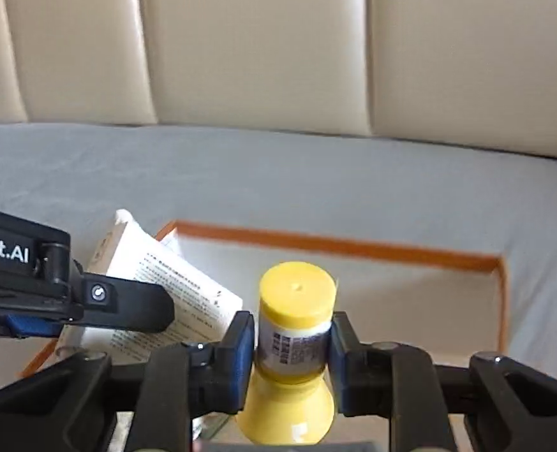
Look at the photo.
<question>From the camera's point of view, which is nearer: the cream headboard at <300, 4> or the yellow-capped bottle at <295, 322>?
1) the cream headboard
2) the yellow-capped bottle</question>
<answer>2</answer>
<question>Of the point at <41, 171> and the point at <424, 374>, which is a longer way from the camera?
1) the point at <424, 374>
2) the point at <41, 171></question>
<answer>2</answer>
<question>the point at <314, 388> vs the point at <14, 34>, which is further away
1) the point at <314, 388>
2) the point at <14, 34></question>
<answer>2</answer>
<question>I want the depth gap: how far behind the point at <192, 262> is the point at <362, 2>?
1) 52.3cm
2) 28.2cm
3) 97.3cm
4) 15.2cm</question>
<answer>2</answer>
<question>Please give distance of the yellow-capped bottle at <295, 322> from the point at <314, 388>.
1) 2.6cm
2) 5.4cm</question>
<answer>1</answer>
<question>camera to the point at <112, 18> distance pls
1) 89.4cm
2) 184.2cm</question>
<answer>1</answer>
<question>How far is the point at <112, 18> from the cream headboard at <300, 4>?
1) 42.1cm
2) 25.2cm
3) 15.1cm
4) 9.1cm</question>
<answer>1</answer>
